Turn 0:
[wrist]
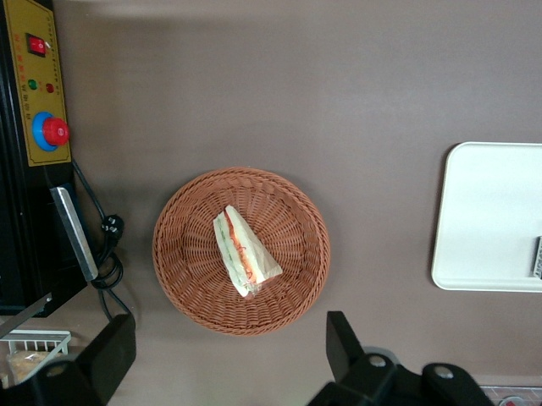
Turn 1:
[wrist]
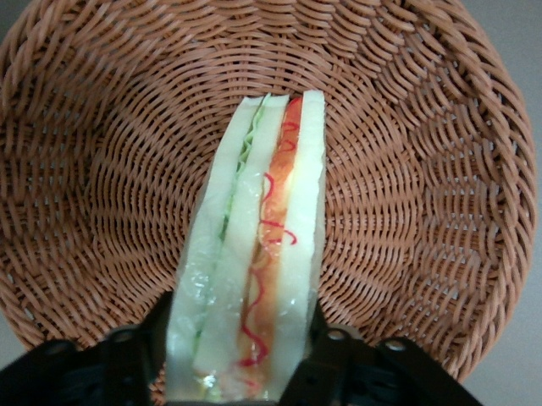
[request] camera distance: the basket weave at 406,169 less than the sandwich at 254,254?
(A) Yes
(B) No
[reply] B
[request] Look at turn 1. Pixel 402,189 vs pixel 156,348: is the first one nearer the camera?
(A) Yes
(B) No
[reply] B
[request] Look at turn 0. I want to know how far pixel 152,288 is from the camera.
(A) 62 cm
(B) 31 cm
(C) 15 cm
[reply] A
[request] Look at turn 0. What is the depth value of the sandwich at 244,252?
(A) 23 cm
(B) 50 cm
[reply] B
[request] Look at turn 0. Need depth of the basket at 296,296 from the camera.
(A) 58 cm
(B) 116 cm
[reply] A
